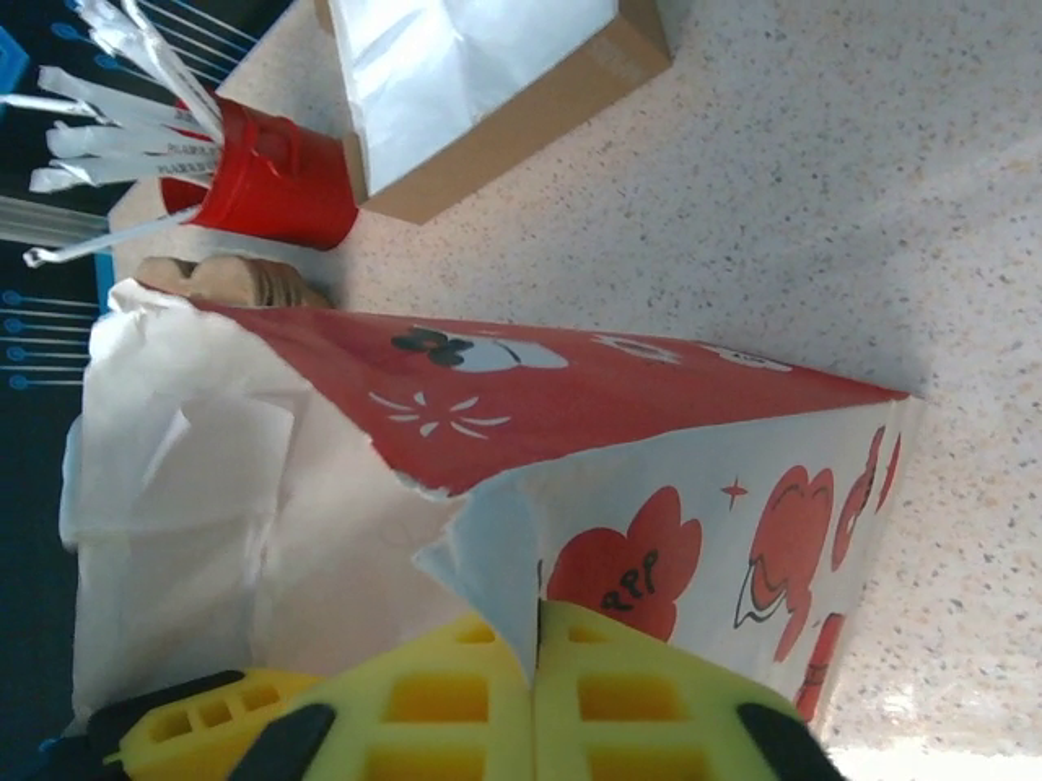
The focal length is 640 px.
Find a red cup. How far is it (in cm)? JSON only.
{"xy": [280, 187], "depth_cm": 45.1}
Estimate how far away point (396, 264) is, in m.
0.480
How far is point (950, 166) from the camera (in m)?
0.265
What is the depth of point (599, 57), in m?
0.323
